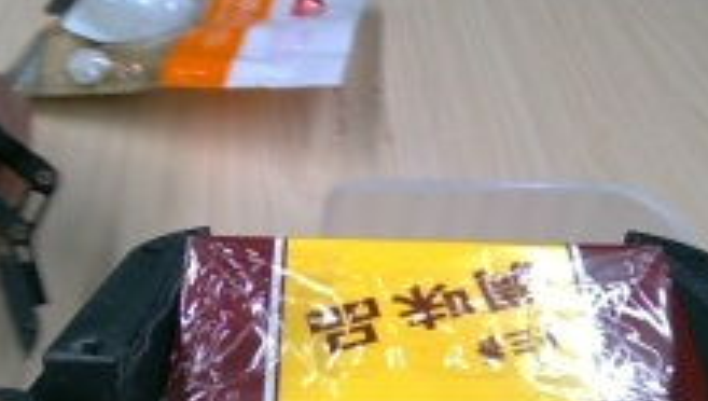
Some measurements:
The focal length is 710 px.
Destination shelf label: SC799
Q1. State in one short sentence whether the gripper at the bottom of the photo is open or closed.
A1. The gripper is open, with its fingers apart on either side of a package.

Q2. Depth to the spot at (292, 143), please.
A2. ~0.397 metres.

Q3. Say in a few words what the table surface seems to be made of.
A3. Light wood or wood-look laminate

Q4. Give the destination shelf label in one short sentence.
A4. The destination shelf label is SC799.

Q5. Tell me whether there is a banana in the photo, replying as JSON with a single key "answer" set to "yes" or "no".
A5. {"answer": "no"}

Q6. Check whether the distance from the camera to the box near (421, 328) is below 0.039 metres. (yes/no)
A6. No.

